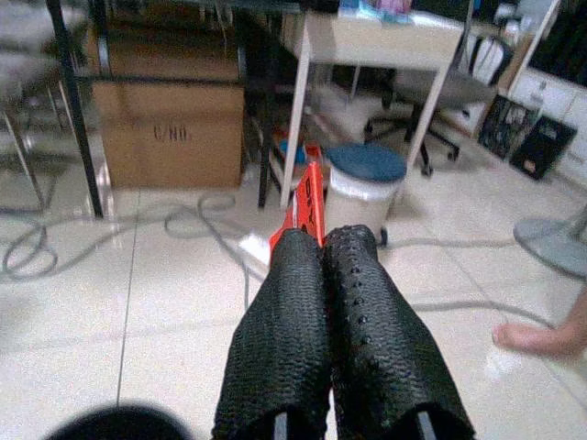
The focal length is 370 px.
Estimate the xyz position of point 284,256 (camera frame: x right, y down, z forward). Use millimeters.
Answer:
(-2, 8, 75)

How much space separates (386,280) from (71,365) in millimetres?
1020

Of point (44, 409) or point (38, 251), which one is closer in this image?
point (44, 409)

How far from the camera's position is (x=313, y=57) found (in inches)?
45.35

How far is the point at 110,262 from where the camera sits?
1126mm

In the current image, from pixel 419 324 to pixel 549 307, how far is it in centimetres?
141.3

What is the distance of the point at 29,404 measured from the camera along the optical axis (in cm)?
79.3

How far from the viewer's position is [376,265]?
75mm

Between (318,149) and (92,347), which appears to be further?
(318,149)

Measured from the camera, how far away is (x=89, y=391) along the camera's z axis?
32.57 inches

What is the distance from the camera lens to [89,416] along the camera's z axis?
1.767 ft

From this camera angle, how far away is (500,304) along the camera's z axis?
1.177 m

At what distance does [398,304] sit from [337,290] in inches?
0.45

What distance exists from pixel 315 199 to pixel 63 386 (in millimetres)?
969

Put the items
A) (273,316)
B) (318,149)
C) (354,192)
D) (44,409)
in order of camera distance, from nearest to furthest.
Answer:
(273,316) → (44,409) → (354,192) → (318,149)

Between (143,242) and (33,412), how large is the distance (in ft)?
1.774

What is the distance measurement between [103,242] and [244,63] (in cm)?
72.3

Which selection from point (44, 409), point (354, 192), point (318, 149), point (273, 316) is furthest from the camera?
point (318, 149)

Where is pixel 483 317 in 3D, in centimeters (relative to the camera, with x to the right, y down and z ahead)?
(57.9, 30.9, 112.8)

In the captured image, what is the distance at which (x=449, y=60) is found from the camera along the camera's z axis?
128.3 cm

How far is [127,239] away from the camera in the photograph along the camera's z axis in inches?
47.78

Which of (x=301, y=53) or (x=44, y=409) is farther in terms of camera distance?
(x=301, y=53)

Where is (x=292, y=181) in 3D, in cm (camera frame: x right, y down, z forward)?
(-0.5, -12.9, 141.0)
